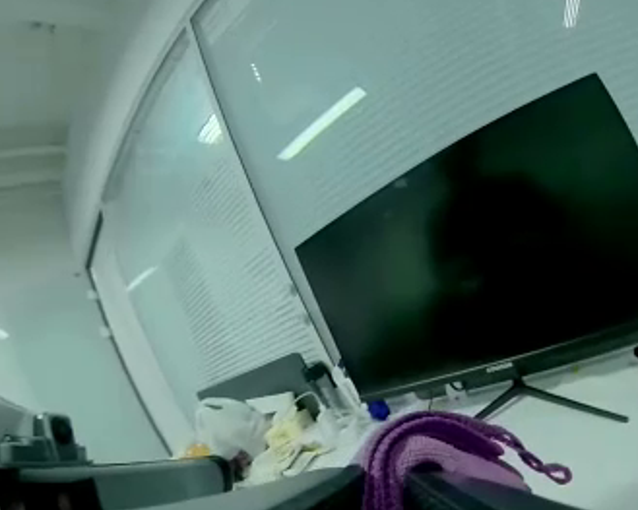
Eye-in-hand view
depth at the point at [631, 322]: 25.8 cm
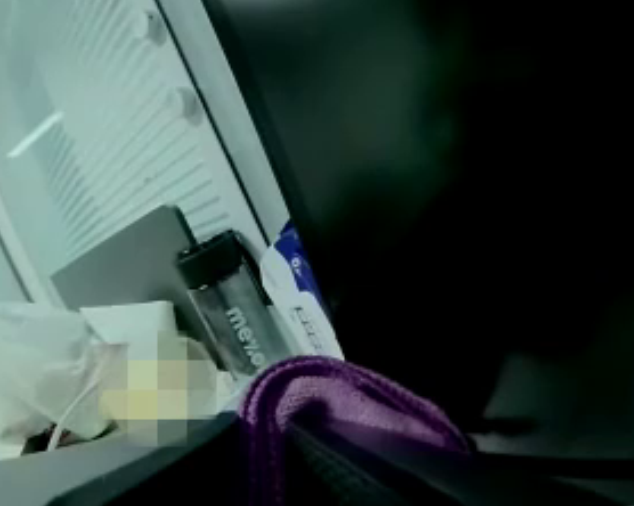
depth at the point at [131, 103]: 36.9 cm
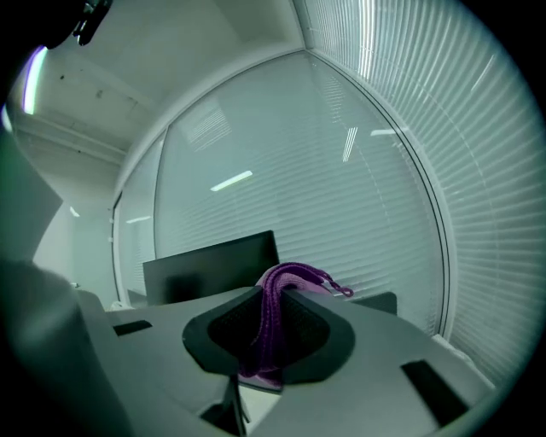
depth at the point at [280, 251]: 39.1 cm
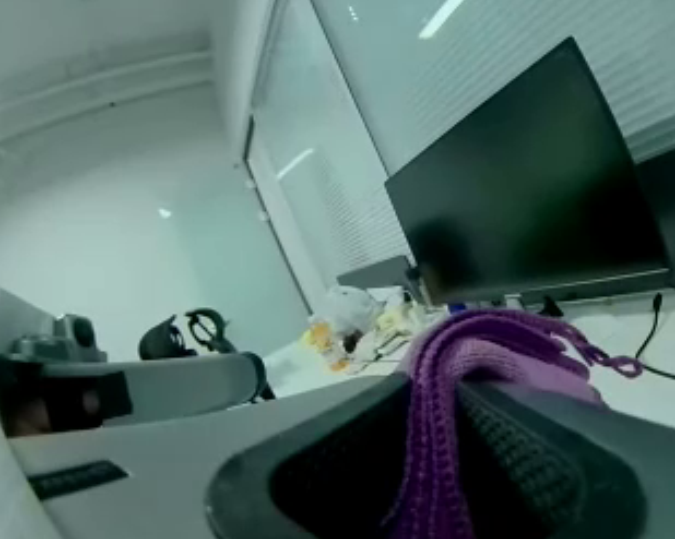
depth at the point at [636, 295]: 46.6 cm
